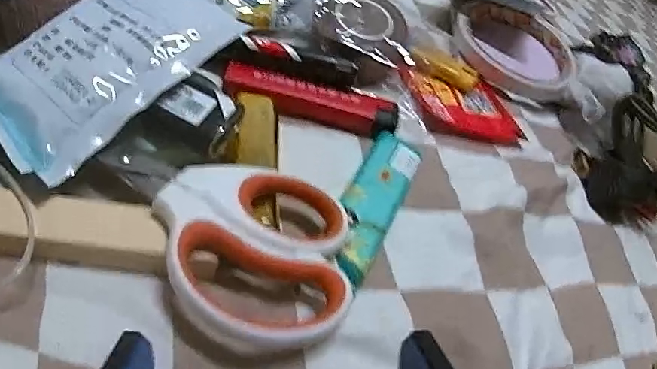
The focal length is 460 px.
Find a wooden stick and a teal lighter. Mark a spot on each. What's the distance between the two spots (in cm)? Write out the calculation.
Wooden stick: at (67, 225), depth ≈ 13.1 cm
Teal lighter: at (379, 198), depth ≈ 17.3 cm
Offset across the image ≈ 10.3 cm
Depth offset = 17.3 - 13.1 = 4.2 cm
Straight-line distance = sqrt(offset across the image^2 + depth offset^2) = sqrt(10.3^2 + 4.2^2) = 11.1 cm
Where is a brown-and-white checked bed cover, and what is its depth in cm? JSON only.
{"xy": [503, 277], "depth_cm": 17.2}
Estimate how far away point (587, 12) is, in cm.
43.3
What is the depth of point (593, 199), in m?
0.21
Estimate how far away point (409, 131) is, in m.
0.21
